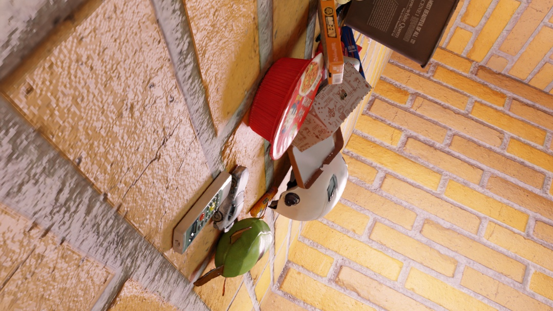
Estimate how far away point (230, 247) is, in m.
0.917
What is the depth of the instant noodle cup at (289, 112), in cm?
78.4
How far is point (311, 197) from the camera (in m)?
1.191
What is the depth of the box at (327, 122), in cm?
102.3
